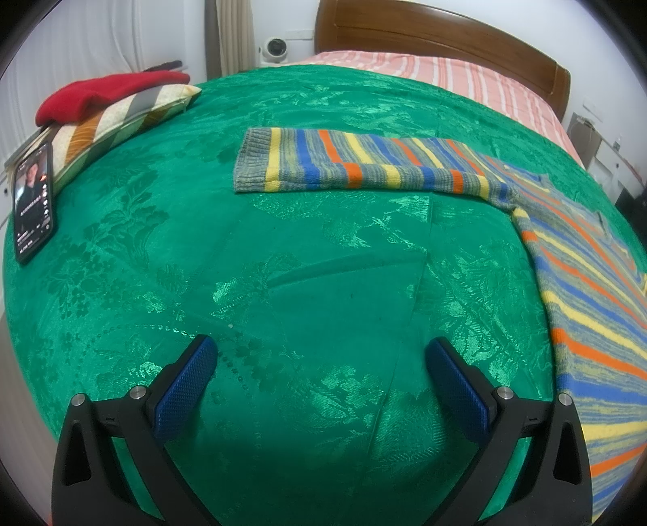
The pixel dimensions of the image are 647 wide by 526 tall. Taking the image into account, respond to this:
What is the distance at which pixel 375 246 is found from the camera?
0.129 meters

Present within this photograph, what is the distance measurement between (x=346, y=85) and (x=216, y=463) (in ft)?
1.853

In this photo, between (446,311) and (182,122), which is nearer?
(446,311)

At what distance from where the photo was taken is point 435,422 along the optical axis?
0.074 m

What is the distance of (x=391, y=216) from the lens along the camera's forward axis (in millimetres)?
146

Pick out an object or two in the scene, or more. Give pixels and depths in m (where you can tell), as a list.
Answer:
- phone (32, 202)
- green bedspread (282, 263): 0.118 m
- striped pillow (113, 125)
- red garment (105, 94)
- striped sweater (586, 283)

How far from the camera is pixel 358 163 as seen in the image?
169 millimetres

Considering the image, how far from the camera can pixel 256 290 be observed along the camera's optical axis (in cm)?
10.7

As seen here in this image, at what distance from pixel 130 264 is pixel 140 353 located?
0.055 metres

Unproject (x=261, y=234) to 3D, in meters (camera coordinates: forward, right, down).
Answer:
(0.130, -0.032, -0.017)

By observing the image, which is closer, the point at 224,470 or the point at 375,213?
the point at 224,470

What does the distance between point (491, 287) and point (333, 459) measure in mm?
115

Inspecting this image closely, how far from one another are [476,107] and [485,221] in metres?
0.724

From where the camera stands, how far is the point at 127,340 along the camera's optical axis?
8.5 cm

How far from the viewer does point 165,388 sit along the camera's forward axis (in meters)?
0.061

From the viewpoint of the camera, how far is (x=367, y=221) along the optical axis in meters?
0.141

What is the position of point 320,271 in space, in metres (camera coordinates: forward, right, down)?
(0.116, 0.000, 0.002)

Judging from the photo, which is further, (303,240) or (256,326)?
(303,240)
